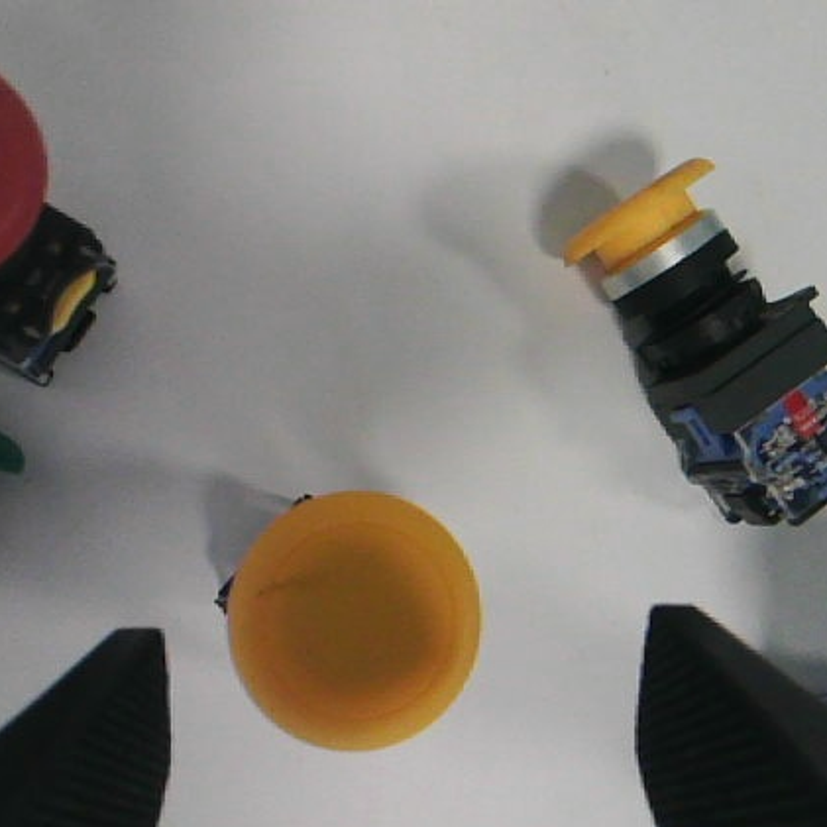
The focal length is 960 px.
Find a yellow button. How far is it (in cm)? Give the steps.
Position in the image: (356, 598)
Edges: (354, 492), (354, 749)
Span in pixels = 749 − 492 = 257 px
True span ≈ 3.8 cm
Depth = focal length × true span / span in pixels = 960 × 3.8 / 257 = 14.2 cm
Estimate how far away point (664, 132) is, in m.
0.249
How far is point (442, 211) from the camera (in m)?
0.237
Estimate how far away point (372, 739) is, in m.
0.144
